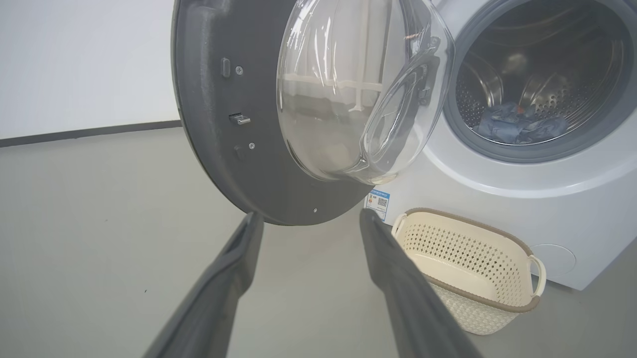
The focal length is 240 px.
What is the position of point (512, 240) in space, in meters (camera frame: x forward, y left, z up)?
(0.526, -0.432, -0.152)

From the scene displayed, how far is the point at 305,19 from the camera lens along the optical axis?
24.4 cm

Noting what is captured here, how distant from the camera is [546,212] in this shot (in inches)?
19.44

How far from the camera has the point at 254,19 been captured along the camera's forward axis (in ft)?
0.68

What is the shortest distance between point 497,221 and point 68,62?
6.015 ft

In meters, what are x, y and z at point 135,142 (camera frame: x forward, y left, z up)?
(1.279, 0.992, 0.162)

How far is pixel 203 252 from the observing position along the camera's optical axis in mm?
675

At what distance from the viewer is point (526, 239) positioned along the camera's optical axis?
0.54 metres

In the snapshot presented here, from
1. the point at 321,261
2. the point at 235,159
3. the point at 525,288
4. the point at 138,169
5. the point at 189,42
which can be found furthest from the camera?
the point at 138,169

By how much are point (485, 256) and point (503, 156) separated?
0.25 metres

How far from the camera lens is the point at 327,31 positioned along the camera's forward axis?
24.8 cm

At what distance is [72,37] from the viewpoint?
41.45 inches

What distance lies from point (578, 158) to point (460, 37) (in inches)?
12.75

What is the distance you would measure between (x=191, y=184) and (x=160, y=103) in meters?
0.67

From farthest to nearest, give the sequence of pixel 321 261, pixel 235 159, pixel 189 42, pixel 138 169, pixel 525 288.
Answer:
pixel 138 169, pixel 321 261, pixel 525 288, pixel 235 159, pixel 189 42

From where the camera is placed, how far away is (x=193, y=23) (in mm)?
186

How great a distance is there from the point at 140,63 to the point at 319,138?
4.539ft

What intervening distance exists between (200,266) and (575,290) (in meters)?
0.94

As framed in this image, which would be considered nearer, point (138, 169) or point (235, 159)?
point (235, 159)

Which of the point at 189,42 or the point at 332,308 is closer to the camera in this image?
the point at 189,42

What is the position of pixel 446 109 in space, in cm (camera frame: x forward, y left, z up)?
(51.8, -27.5, 13.6)

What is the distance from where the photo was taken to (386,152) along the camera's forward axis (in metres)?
0.30

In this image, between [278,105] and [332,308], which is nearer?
[278,105]
